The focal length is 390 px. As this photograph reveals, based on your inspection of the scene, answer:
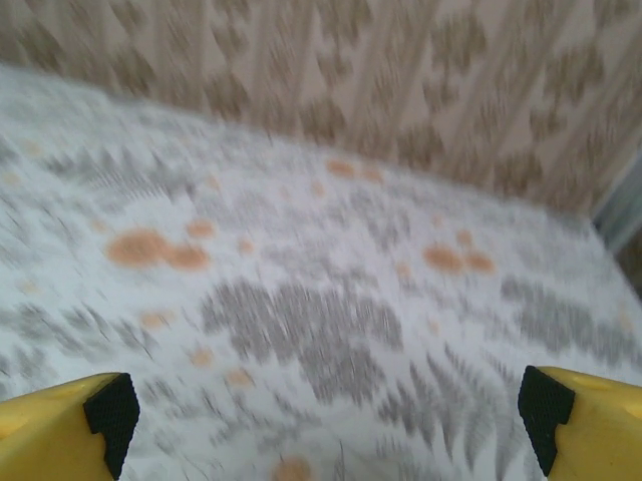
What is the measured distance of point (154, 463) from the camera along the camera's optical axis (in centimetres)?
20.5

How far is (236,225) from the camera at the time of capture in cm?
37.1

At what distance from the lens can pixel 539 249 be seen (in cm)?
44.6

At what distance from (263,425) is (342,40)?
1.466ft

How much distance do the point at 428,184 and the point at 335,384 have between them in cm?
33.1

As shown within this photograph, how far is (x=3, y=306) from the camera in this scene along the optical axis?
0.258m

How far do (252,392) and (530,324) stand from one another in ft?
0.820

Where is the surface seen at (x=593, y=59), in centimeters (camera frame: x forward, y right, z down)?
(45.1, 31.4, -21.1)

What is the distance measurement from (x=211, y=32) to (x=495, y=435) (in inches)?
21.34

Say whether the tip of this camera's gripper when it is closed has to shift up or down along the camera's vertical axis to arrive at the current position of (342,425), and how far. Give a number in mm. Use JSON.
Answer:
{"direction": "down", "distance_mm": 79}

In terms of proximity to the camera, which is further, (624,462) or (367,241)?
(367,241)

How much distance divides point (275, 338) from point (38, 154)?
32.2cm

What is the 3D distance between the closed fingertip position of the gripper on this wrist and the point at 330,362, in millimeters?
189

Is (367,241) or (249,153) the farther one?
(249,153)

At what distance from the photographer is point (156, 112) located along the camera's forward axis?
0.521m

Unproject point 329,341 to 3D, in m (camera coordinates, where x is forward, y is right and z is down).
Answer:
(0.289, 0.004, 0.075)

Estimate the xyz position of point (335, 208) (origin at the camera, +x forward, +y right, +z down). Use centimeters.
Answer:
(42.6, 1.3, -3.4)

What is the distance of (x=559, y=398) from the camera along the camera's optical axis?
80 mm

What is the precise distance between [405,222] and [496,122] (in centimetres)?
20.8

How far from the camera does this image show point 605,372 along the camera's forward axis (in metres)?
0.318

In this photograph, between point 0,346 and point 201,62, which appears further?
point 201,62

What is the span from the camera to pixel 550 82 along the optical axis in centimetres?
47.3

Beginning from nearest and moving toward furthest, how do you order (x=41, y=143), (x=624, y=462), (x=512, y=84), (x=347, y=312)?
(x=624, y=462)
(x=347, y=312)
(x=41, y=143)
(x=512, y=84)

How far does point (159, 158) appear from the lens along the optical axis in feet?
1.424

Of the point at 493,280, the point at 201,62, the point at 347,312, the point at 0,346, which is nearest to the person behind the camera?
the point at 0,346

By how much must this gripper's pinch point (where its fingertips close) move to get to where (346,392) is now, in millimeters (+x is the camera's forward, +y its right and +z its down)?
(166, 14, 66)

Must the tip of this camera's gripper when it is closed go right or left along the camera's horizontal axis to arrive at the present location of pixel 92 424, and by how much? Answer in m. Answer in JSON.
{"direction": "left", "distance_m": 0.048}
